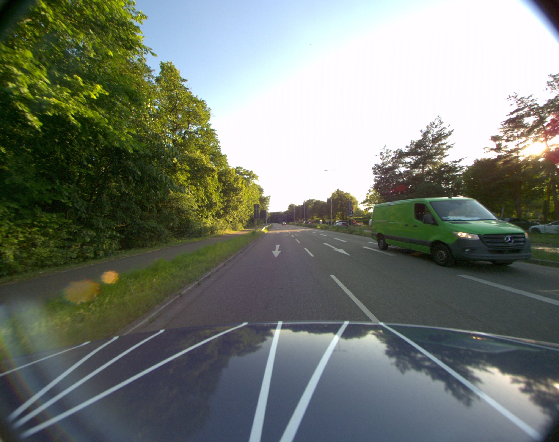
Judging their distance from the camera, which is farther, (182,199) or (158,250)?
(182,199)

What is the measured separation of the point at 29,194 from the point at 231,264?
6.02 meters

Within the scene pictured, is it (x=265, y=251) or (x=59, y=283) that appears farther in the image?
(x=265, y=251)

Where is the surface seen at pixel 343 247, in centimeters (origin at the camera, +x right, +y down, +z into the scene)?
(377, 149, 1182)

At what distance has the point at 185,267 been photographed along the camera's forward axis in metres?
6.57

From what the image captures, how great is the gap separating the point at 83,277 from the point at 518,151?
49.7 m

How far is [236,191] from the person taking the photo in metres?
27.4

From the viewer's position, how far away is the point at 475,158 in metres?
34.4

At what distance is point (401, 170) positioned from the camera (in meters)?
29.6

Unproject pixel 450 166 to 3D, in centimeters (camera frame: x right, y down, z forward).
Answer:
(2268, -755, 2626)

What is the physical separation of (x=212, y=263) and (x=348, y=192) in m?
67.7

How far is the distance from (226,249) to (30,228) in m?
6.61

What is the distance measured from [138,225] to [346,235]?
60.5 feet

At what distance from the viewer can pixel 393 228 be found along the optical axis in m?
8.70

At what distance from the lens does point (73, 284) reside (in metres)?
5.14

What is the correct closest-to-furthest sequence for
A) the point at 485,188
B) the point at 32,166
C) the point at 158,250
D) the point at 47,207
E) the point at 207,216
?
the point at 32,166 → the point at 47,207 → the point at 158,250 → the point at 207,216 → the point at 485,188

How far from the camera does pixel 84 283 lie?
528 centimetres

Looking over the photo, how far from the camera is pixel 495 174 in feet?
110

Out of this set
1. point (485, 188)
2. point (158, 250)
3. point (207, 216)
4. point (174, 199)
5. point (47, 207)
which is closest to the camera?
point (47, 207)

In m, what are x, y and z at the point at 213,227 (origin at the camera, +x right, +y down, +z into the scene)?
(-7.70, 0.49, 22.49)

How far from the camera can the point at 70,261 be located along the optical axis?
708 cm

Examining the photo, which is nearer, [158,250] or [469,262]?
[469,262]

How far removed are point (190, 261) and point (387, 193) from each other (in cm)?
2962
